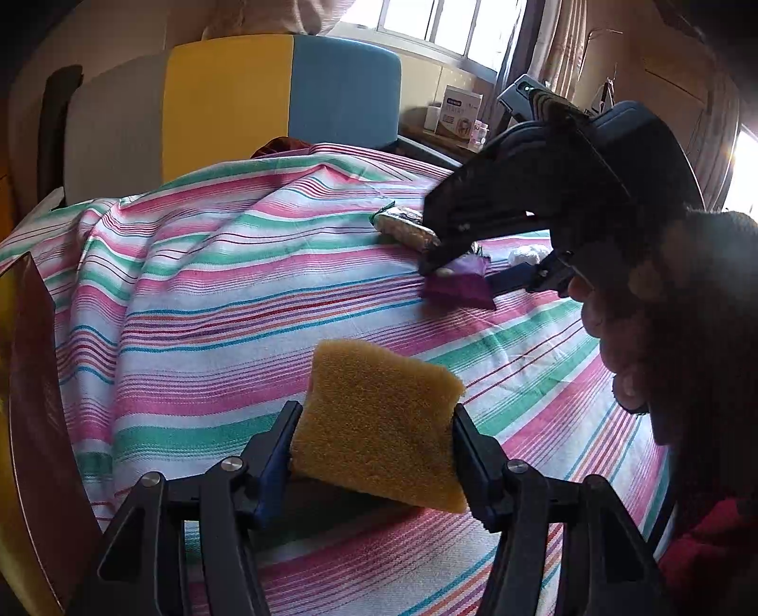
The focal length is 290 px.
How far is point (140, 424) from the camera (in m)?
0.087
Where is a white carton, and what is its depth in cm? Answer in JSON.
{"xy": [459, 112], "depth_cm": 89.5}
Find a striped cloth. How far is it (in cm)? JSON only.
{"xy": [195, 296], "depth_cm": 16.0}
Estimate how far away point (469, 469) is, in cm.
7.9
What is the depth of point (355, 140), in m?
0.780
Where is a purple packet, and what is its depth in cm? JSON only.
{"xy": [459, 283], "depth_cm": 19.0}
